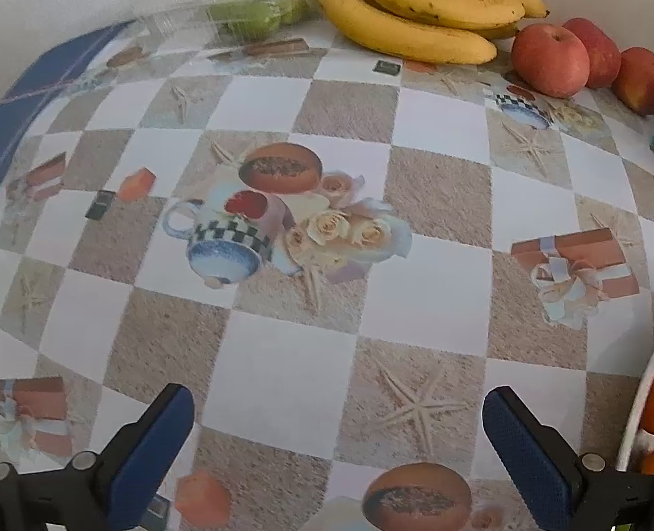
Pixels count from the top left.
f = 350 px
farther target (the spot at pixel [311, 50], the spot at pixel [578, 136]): the spot at pixel [311, 50]
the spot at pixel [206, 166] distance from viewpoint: 8.5 inches
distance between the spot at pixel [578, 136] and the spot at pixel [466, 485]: 10.5 inches
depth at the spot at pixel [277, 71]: 9.9 inches
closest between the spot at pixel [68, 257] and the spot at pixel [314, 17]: the spot at pixel [68, 257]
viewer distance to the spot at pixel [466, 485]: 5.2 inches
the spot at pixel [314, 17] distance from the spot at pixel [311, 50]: 3.2 inches
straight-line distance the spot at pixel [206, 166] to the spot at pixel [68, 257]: 4.6 inches
